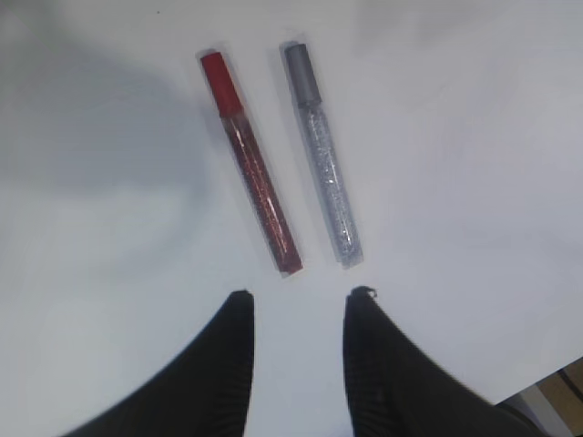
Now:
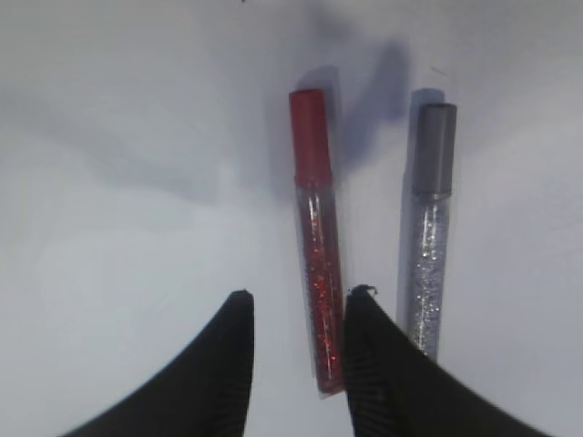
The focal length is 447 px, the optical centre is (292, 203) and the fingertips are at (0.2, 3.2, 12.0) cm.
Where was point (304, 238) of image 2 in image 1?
[237, 155]
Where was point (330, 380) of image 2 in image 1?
[284, 257]
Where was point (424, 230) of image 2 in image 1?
[313, 128]
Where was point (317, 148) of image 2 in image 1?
[226, 88]
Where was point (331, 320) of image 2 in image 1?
[270, 205]
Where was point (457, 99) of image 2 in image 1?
[305, 39]
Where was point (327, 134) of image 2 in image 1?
[231, 79]
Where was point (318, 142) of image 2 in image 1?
[226, 83]
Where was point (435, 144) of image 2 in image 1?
[300, 69]
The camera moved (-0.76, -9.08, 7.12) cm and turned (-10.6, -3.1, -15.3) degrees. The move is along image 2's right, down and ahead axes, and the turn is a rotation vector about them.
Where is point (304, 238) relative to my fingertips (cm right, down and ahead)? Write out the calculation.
In image 1: (237, 155)
Lens distortion: small
Without the rotation = (237, 155) rotated by (10.6, 3.1, 15.3) degrees = (286, 60)
Disparity in y = 60 - 238 = -178 px
Pixels from centre = 60 - 203 = -143 px
Depth = (focal length × move down - pixels from centre × move ahead) / disparity = (447 × (-9.08) - (-143) × 7.12) / (-178) = (-4058.76 - (-1018.16)) / (-178) = -3040.6 / (-178) = 17.1 cm
Right of the camera = (x - centre x) × depth / focal length = (304 - 292) × 17.1 / 447 = 0.5 cm
Down from the camera = (y - centre y) × depth / focal length = (238 - 203) × 17.1 / 447 = 1.3 cm
Offset = (right, down, depth) - fingertips = (0.5, 1.3, 17.1) - (0.2, 3.2, 12.0) = (0.3, -1.9, 5.1) cm
Is that point where the fingertips would close? no
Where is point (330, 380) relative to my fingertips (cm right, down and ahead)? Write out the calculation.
In image 1: (284, 257)
Lens distortion: small
Without the rotation = (284, 257) rotated by (10.6, 3.1, 15.3) degrees = (305, 174)
Disparity in y = 174 - 380 = -206 px
Pixels from centre = 174 - 203 = -29 px
Depth = (focal length × move down - pixels from centre × move ahead) / disparity = (447 × (-9.08) - (-29) × 7.12) / (-206) = (-4058.76 - (-206.48)) / (-206) = -3852.28 / (-206) = 18.7 cm
Right of the camera = (x - centre x) × depth / focal length = (330 - 292) × 18.7 / 447 = 1.6 cm
Down from the camera = (y - centre y) × depth / focal length = (380 - 203) × 18.7 / 447 = 7.4 cm
Offset = (right, down, depth) - fingertips = (1.6, 7.4, 18.7) - (0.2, 3.2, 12.0) = (1.4, 4.2, 6.7) cm
Is that point where the fingertips would close? no
